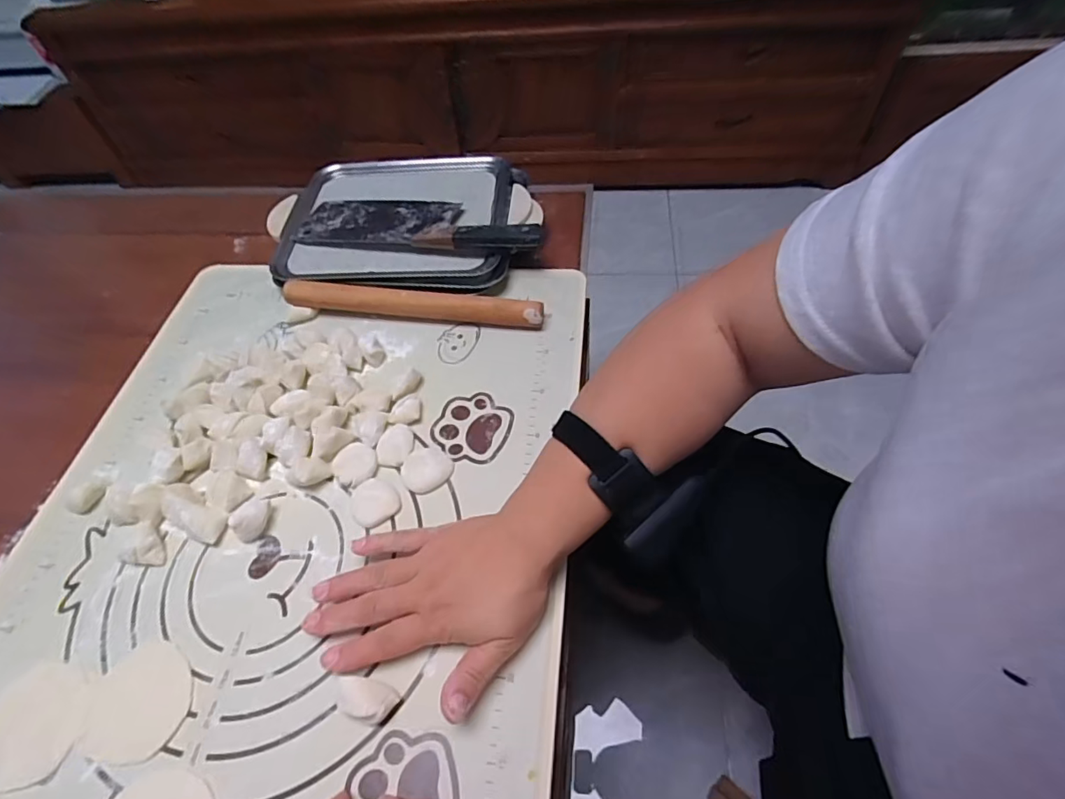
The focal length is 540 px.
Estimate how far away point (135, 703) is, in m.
0.364
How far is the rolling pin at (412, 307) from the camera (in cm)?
55.0
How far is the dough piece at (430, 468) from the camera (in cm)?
44.7
